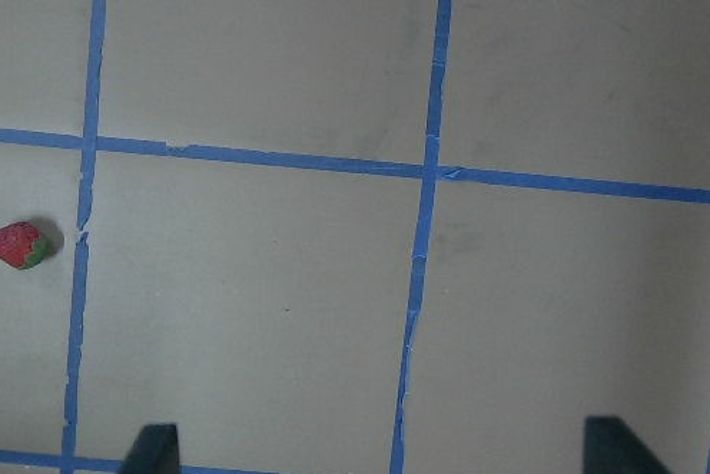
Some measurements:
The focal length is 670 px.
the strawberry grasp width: 33 millimetres
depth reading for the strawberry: 449 millimetres
